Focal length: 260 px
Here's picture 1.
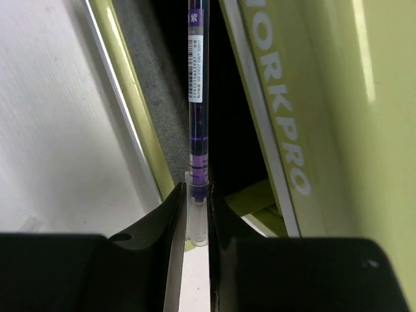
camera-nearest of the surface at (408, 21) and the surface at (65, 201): The surface at (408, 21)
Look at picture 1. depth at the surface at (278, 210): 24.0 cm
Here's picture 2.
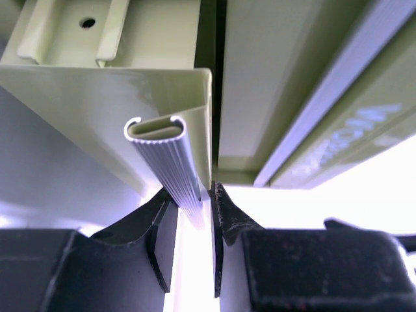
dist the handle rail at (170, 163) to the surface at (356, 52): 7.7 cm
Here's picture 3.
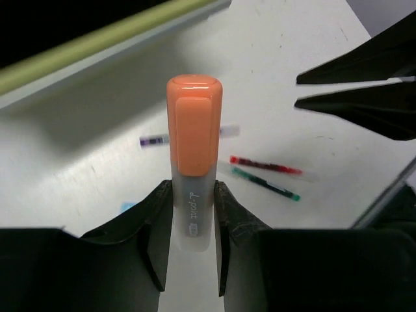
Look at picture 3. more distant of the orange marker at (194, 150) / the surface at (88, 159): The surface at (88, 159)
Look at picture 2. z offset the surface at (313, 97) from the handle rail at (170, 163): 4.8 cm
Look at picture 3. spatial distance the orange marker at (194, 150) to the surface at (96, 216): 24.1 cm
